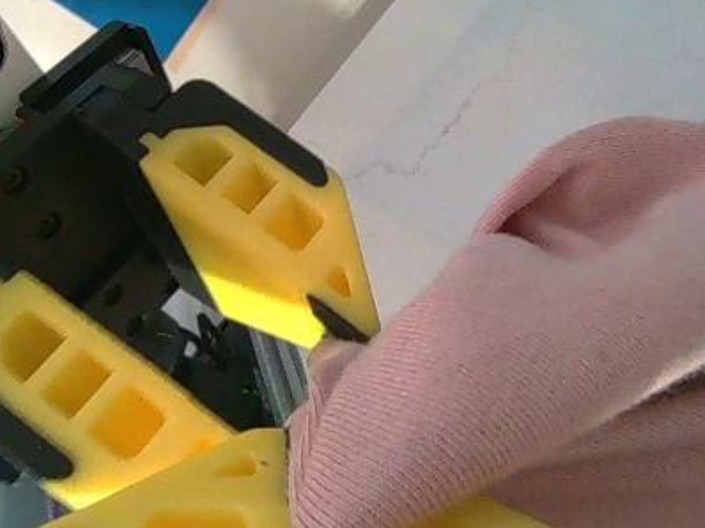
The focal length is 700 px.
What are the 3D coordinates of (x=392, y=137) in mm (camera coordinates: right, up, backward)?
(31, 102, -559)

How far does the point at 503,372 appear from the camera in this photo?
0.074 meters

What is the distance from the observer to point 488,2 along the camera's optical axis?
539 millimetres

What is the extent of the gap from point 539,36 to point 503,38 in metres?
0.033

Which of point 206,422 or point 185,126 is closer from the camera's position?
point 206,422

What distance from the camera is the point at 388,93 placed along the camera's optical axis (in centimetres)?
59.0

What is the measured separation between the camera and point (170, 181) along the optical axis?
140 millimetres

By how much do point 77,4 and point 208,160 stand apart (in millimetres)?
565

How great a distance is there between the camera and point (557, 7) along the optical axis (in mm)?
478

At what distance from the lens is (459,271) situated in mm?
86

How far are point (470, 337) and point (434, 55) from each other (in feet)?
1.708

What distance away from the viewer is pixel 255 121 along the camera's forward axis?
0.149 metres

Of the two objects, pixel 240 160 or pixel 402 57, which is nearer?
pixel 240 160

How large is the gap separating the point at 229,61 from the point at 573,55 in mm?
371

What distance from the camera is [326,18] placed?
0.702 m

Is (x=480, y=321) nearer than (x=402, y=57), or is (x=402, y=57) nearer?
(x=480, y=321)

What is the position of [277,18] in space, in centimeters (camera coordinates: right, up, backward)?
(-7.6, 24.8, -68.5)

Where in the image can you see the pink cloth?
(668,325)
